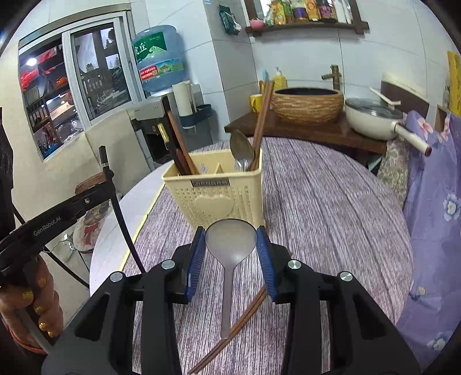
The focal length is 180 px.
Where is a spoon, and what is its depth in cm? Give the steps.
Position in the image: (242, 150)
Opposite edges: (231, 132), (250, 164)
Span in the image = √((250 - 231)² + (164 - 132)²) = 37 px
Physical span ≈ 5.2 cm
Distance = focal length × physical span / span in the image = 180 × 5.2 / 37 = 25.3 cm
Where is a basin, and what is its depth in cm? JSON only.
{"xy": [301, 106], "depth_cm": 62.7}
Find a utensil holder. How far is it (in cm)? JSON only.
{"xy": [216, 194], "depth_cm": 23.7}
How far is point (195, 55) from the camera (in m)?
0.753
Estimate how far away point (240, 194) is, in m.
0.229
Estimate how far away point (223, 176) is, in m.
0.213
